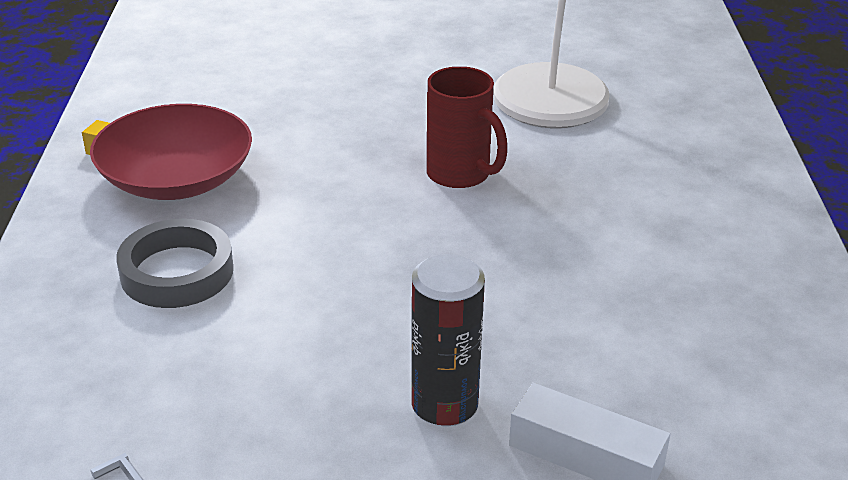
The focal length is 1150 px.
Compared with the block at (586, 437), the mug at (462, 127) is farther from the lens by 0.281 m.
Compared with the can at (446, 339), pixel (484, 161) is farther from the lens by 0.315 m.
The z-distance from the camera to pixel (517, 430) is 0.868 m.
Between pixel (3, 292) and pixel (819, 68), the one more in the foreground is pixel (3, 292).
Measured from the camera, pixel (186, 287) is 1.001 m away.
distance from the mug at (462, 127) to the can at (446, 339) is roughly 0.338 m
The depth of pixel (462, 108) is 1.111 m.
